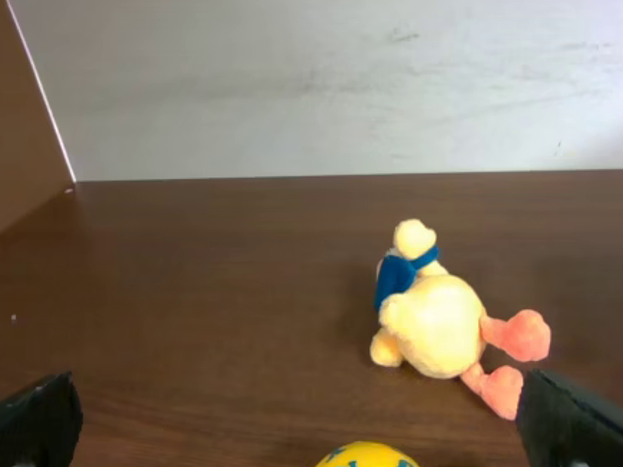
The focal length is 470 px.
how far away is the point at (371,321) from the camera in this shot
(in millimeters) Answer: Around 377 millimeters.
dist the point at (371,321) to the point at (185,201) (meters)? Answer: Estimated: 0.353 meters.
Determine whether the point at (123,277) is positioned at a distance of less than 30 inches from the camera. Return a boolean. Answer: True
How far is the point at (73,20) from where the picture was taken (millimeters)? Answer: About 614 millimeters from the camera.
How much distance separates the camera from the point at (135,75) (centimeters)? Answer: About 63.4 centimeters.
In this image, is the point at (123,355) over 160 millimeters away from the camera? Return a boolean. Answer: True
